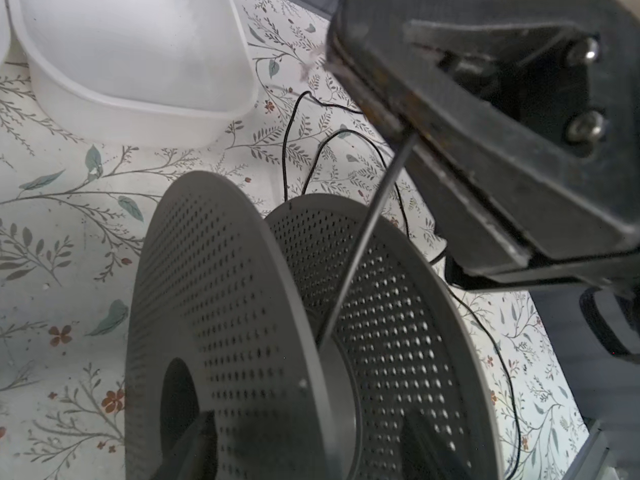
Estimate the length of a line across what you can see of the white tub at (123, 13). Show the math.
Physical size: about 16.7 cm
Edge pixels: (19, 39), (244, 39)
Size in pixels = 244 - 19 = 225 px
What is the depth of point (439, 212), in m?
0.099
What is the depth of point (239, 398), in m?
0.094
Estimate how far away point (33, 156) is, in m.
0.233
